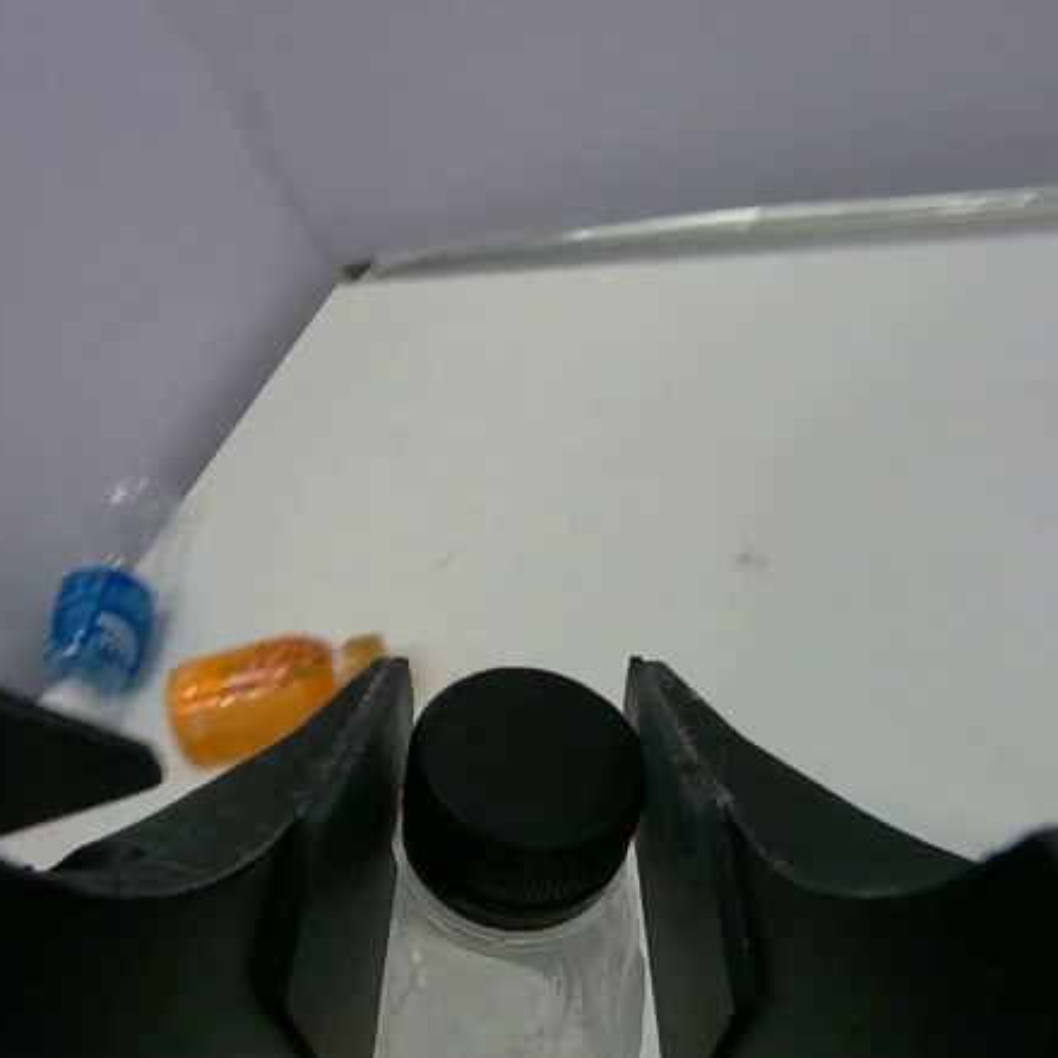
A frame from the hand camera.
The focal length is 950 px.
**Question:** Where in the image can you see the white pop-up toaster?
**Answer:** not in the image

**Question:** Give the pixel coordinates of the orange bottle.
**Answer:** column 248, row 693

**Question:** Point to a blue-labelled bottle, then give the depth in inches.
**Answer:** column 102, row 619, 24.4 inches

